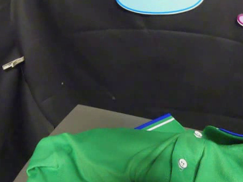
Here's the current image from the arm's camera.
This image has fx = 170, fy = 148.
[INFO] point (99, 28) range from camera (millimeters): 648
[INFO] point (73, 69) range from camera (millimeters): 816
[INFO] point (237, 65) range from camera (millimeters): 525
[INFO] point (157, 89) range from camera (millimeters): 723
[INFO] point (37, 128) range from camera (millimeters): 936
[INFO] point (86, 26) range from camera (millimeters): 657
